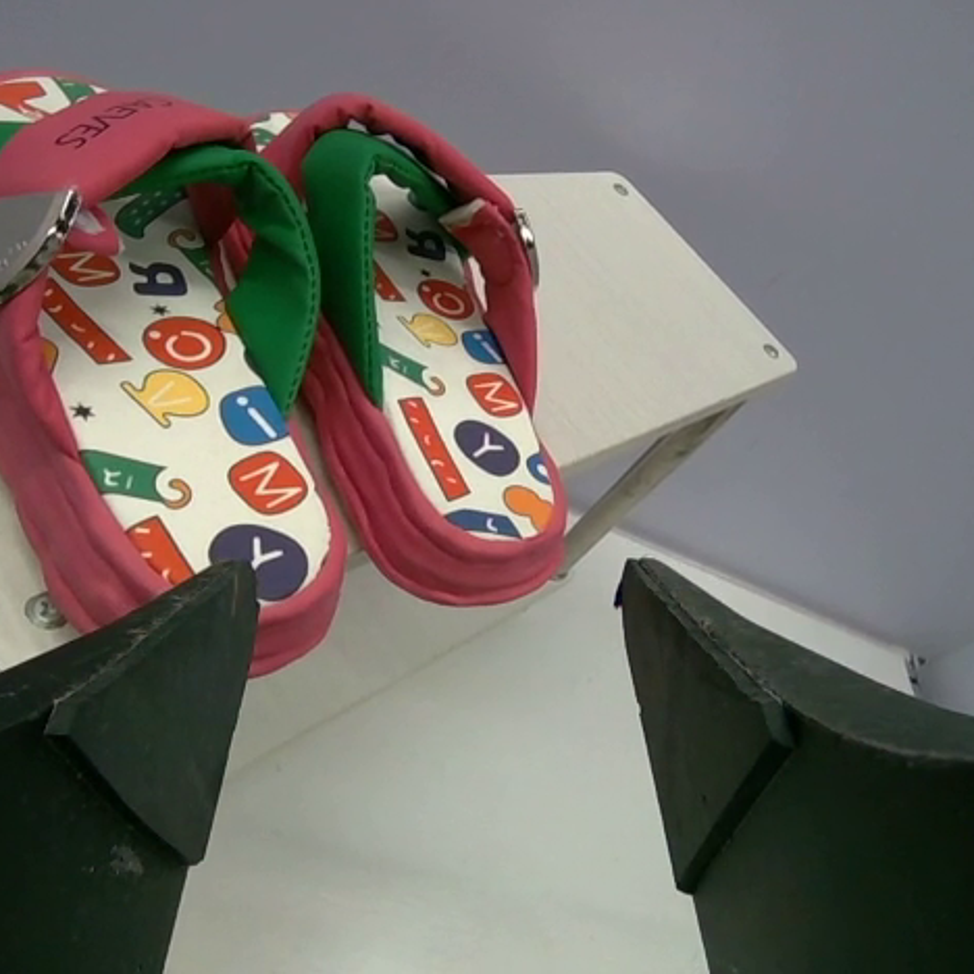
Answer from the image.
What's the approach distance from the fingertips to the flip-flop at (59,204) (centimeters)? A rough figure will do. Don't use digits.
ten centimetres
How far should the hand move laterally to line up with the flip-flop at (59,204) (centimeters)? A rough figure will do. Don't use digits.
ten centimetres left
